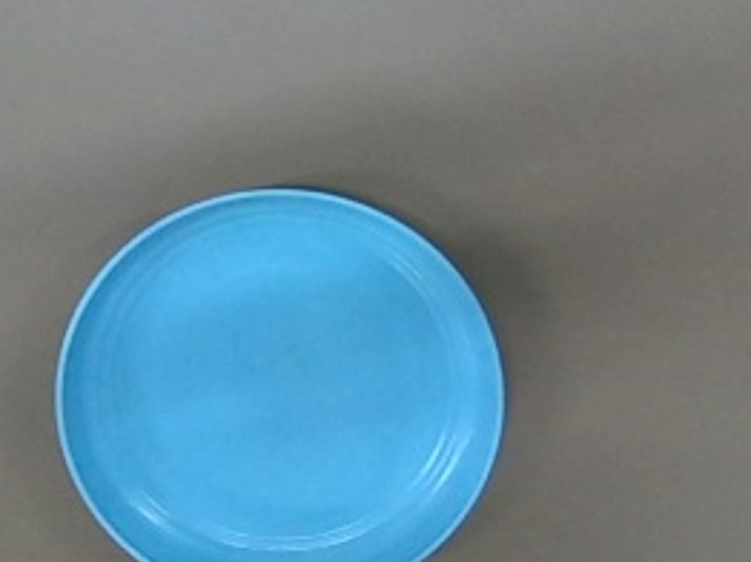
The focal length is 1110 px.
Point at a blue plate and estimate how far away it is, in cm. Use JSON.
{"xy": [285, 382], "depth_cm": 51.0}
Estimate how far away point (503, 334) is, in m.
0.513
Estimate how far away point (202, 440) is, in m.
0.513
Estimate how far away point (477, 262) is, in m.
0.506
